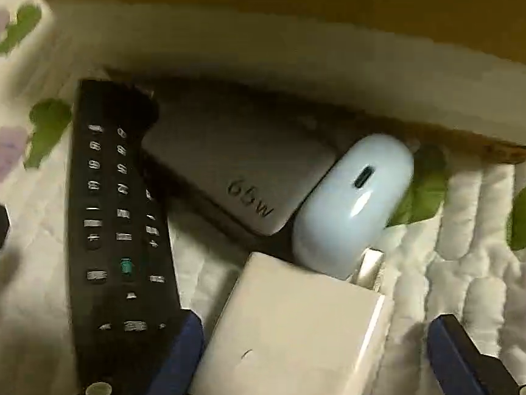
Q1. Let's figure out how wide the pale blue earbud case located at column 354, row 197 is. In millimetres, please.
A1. 23 mm.

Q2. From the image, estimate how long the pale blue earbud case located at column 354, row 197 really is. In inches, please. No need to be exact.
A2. 2 in.

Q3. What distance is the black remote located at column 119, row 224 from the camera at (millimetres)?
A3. 119 mm.

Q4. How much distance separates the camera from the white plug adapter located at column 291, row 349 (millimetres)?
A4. 102 mm.

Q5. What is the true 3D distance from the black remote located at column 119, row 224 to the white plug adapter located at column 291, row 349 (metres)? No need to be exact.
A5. 0.07 m.

